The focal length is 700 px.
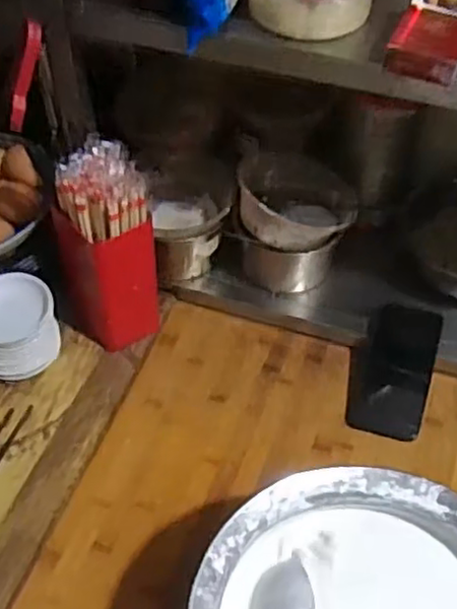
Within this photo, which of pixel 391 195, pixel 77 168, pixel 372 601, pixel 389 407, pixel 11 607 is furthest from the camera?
pixel 391 195

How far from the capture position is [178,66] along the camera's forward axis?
3.068 feet

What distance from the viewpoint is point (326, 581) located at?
0.55 meters

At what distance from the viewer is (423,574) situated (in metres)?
0.56

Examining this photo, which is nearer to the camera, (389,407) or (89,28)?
(89,28)

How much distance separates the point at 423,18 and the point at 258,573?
1.558ft

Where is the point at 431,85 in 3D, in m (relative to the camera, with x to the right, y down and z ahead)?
(0.163, -0.174, 0.588)

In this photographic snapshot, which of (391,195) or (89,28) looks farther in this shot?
(391,195)

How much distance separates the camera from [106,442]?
2.434 ft

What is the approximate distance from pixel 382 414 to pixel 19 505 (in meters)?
0.40

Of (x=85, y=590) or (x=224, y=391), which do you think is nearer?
(x=85, y=590)

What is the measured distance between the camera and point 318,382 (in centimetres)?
81.1

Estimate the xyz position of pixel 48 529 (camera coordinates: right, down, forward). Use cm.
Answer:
(-17.8, 22.2, 67.0)

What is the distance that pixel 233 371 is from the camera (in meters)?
0.82

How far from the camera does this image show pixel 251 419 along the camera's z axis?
0.78 metres

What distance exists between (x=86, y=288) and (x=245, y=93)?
0.35 m

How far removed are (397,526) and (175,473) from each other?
243mm

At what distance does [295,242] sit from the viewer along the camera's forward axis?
0.80m

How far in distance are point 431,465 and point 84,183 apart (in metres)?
0.46

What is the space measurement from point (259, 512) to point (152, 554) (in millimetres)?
159

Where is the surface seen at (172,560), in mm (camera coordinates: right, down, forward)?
(-54, 245, 647)

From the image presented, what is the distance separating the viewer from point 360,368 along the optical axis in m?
0.81

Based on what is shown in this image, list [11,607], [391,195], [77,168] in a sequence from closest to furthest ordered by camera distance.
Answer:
[11,607] < [77,168] < [391,195]
